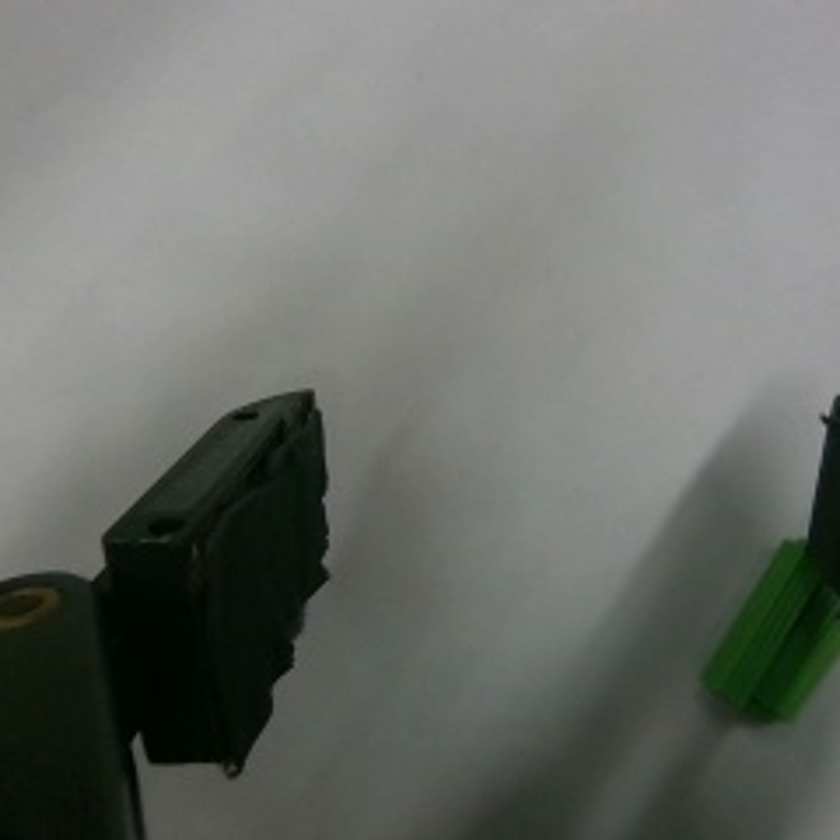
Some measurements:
In the real world, the longest dimension of the small green block at pixel x=775, y=635 is about 22 mm.
The range from the camera to the small green block at pixel x=775, y=635 is 105 mm.
For the small green block at pixel x=775, y=635, the width is 14 mm.
